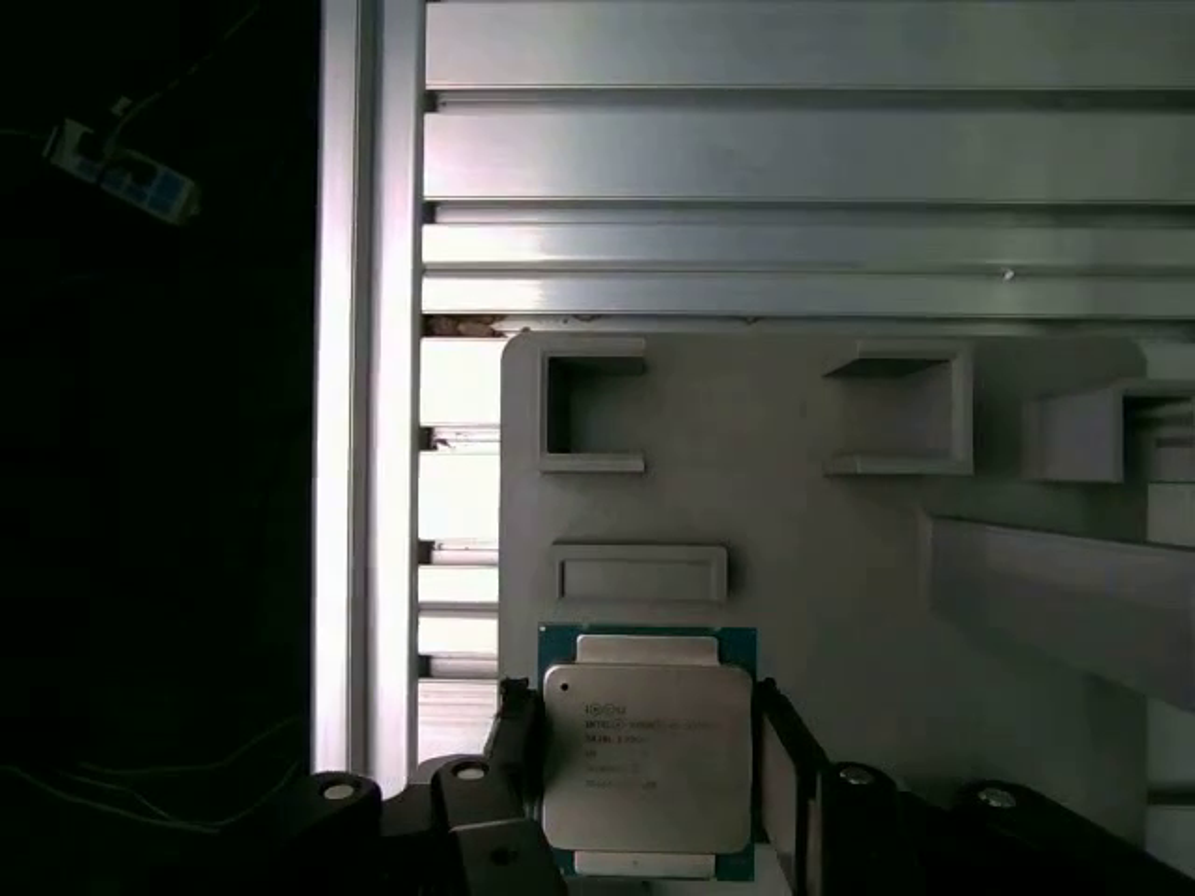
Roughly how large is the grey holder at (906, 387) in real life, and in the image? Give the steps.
True span ≈ 3.8 cm
Opposite edges: (899, 340), (899, 473)
Span in the image = 473 - 340 = 133 px
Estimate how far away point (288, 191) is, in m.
1.090
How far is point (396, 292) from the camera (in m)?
0.260
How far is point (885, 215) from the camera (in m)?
0.255
